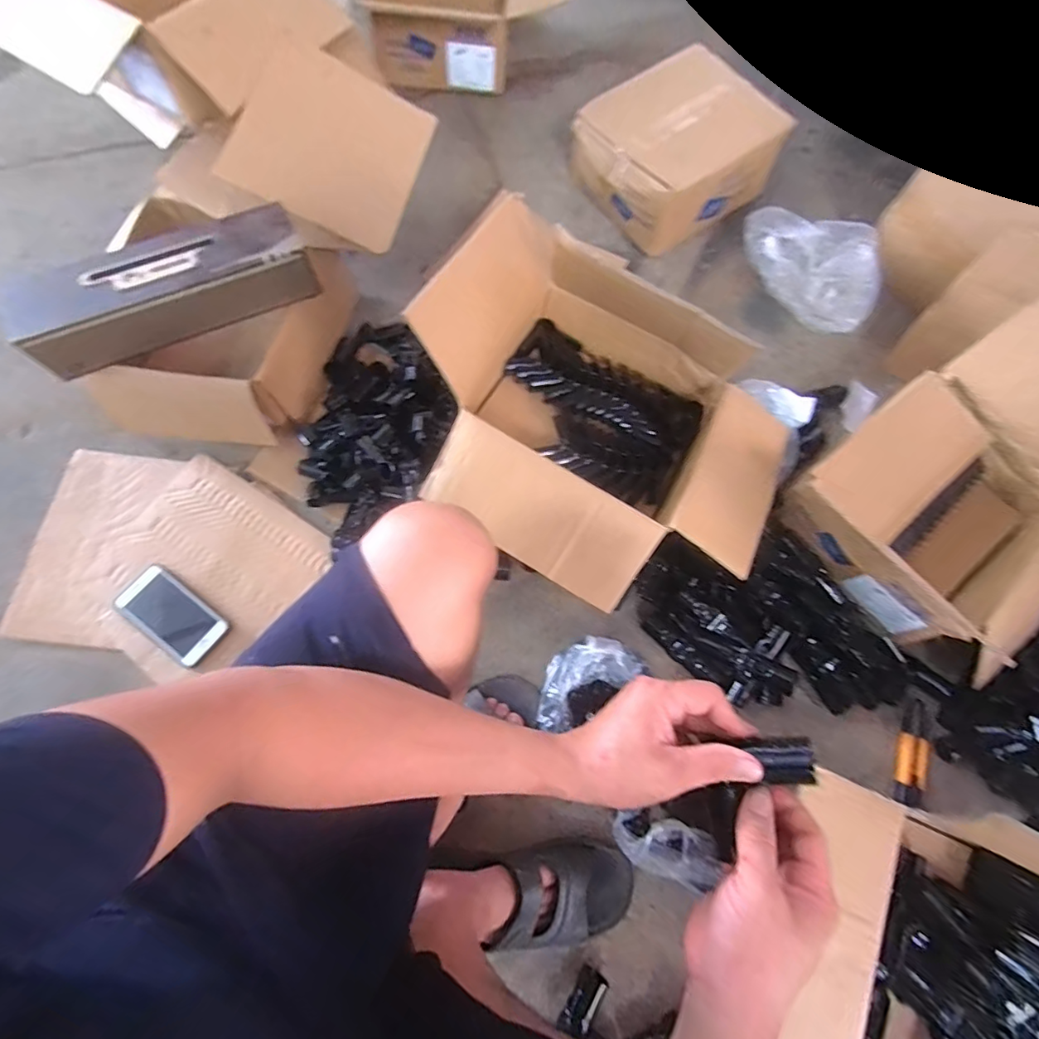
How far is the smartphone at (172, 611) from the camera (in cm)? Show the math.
Edges: (130, 583), (210, 651)
Actual size across the view ~ 15.2 cm
Size in the image = sqrt((210 - 130)**2 + (651 - 583)**2) = 105 px
Focal length ~ 500 px
Distance from the camera = focal length * actual size / size in the image = 500 * 15.2 / 105 = 72.4 cm
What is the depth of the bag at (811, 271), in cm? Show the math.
Edges: (747, 260), (879, 260)
Actual size across the view ~ 24.3 cm
Size in the image = 879 - 747 = 132 px
Distance from the camera = focal length * actual size / size in the image = 500 * 24.3 / 132 = 92.0 cm
